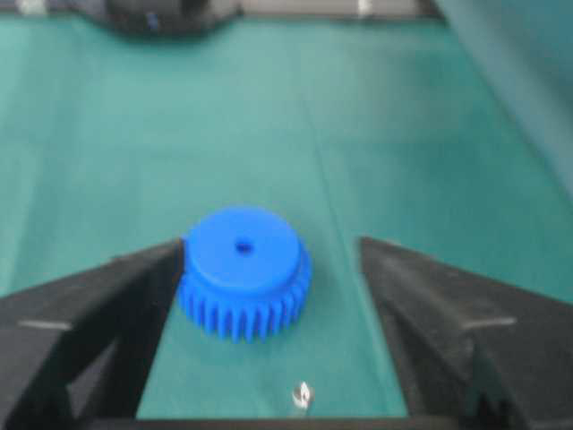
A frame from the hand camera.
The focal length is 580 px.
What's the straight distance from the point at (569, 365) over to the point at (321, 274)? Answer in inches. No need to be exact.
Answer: Approximately 13 inches.
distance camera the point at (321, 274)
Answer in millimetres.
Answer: That's 411 millimetres.
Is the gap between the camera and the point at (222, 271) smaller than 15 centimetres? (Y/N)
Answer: N
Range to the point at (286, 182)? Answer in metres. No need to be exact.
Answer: It's roughly 0.48 metres from the lens.
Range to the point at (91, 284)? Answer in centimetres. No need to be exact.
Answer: Depth: 11 centimetres.
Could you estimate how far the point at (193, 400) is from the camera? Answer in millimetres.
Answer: I'd estimate 334 millimetres.
